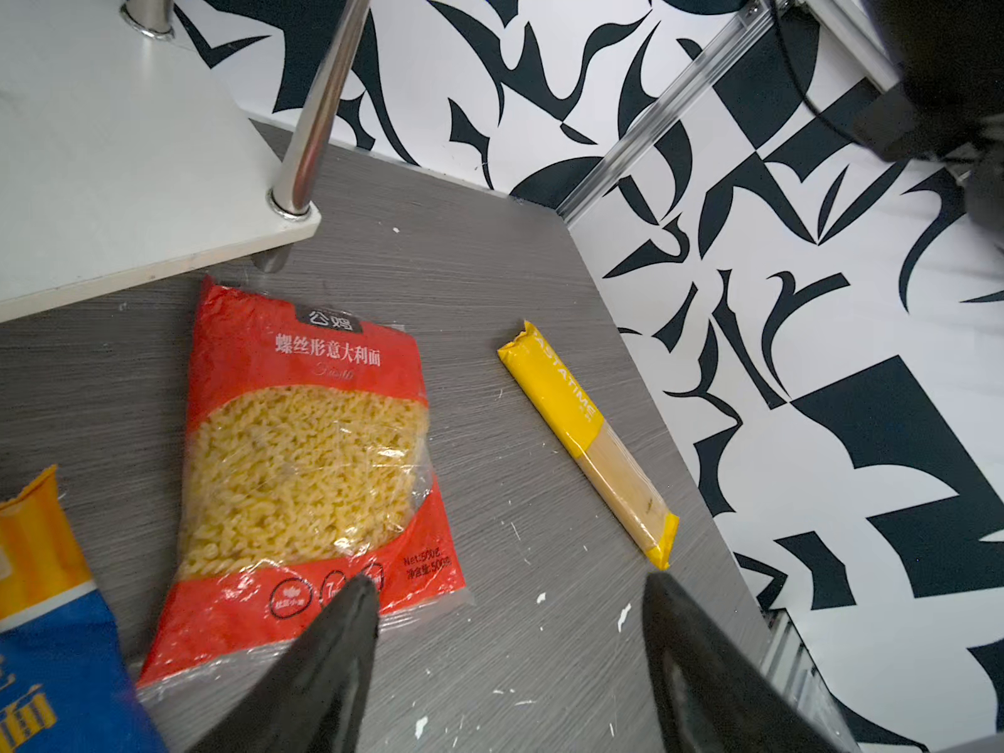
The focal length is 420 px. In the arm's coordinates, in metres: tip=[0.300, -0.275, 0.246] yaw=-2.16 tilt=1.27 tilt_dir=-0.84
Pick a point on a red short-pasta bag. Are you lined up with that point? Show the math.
Red short-pasta bag: at (310, 484)
Where the gripper would land if lowered straight down: (246, 690)
Gap right in the image ≈ -0.007 m (measured in the arm's xy plane; from this camera angle, the point appears right of the landing spot)
Gap up in the image ≈ 0.095 m
Image right, in the arm's axes = (cos(yaw), sin(yaw)) = (cos(-2.16), sin(-2.16)) = (-0.556, -0.831)
Image up, in the arm's axes = (-sin(yaw), cos(yaw)) = (0.831, -0.556)
Move = gap right × image right + gap up × image up = -0.007 × (-0.556, -0.831) + 0.095 × (0.831, -0.556) = (0.083, -0.047) m
Goal = tip + move = (0.300, -0.275) + (0.083, -0.047) = (0.383, -0.322) m
Length of the move = √(0.083² + (-0.047)²) = 0.095 m
Lined up (within 0.02 m)? 0.095 ≥ 0.02, so no
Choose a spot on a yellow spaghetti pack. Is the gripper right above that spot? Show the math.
Yellow spaghetti pack: at (548, 383)
Where the gripper would land if lowered straight down: (246, 690)
Gap right in the image ≈ 0.215 m
Gap up in the image ≈ 0.279 m
Image right, in the arm's axes = (cos(yaw), sin(yaw)) = (cos(-2.16), sin(-2.16)) = (-0.556, -0.831)
Image up, in the arm's axes = (-sin(yaw), cos(yaw)) = (0.831, -0.556)
Move = gap right × image right + gap up × image up = 0.215 × (-0.556, -0.831) + 0.279 × (0.831, -0.556) = (0.112, -0.334) m
Goal = tip + move = (0.300, -0.275) + (0.112, -0.334) = (0.412, -0.609) m
Length of the move = √(0.112² + (-0.334)²) = 0.352 m
Lined up (within 0.02 m)? 0.352 ≥ 0.02, so no
